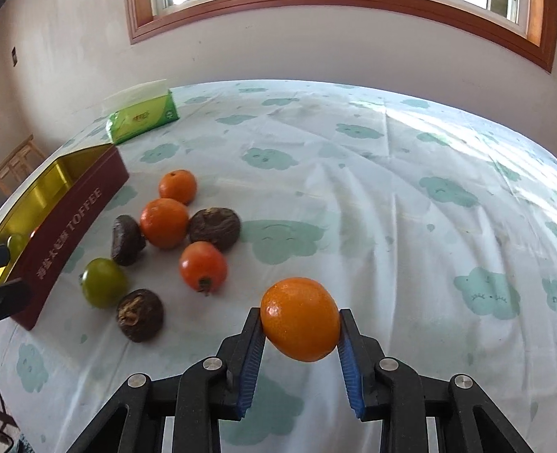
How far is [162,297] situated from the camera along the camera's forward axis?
0.17 metres

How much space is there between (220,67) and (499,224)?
0.93m

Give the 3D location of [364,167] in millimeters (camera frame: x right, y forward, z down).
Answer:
(90, 255, -64)

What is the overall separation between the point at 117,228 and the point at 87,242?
3.41 inches

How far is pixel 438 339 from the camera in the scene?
12.4 centimetres

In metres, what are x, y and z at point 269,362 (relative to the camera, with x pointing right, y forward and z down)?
(-0.006, 0.130, 0.076)

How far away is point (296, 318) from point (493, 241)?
0.20 meters

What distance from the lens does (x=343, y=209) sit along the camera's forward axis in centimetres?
21.2

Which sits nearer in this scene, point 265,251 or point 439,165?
point 265,251

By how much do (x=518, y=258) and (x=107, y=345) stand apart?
34.8cm

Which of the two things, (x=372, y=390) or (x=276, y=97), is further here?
(x=276, y=97)

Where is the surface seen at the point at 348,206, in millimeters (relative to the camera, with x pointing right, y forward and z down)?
(59, 213, -18)

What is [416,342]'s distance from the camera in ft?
0.41

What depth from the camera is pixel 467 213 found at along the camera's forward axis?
0.20 metres

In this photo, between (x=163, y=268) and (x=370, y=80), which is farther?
(x=370, y=80)

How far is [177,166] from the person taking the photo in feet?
0.95

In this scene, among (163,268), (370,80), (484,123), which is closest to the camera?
(163,268)

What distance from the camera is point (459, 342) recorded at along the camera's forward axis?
11.9 cm

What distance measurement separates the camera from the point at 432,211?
202mm

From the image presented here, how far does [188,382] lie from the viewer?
6.6 centimetres

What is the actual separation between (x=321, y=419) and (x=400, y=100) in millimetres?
546

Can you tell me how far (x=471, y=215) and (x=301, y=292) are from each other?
0.661 ft

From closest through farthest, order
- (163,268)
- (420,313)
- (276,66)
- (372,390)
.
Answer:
(372,390) < (420,313) < (163,268) < (276,66)
